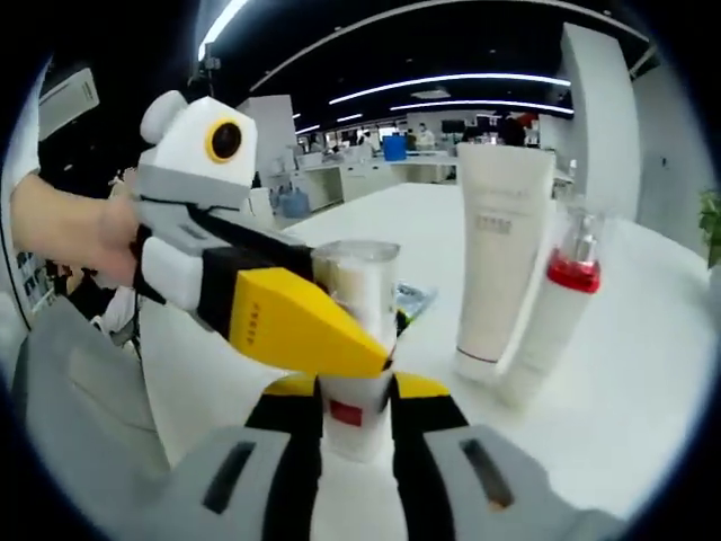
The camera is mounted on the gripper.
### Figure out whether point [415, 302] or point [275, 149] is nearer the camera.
The closer one is point [415, 302].

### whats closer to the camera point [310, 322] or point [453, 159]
Point [310, 322], it seems.

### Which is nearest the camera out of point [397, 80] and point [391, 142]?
Point [391, 142] sits closer.

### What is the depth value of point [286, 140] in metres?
Roughly 4.08m.

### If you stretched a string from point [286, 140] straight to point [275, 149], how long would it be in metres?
It's about 0.32m.

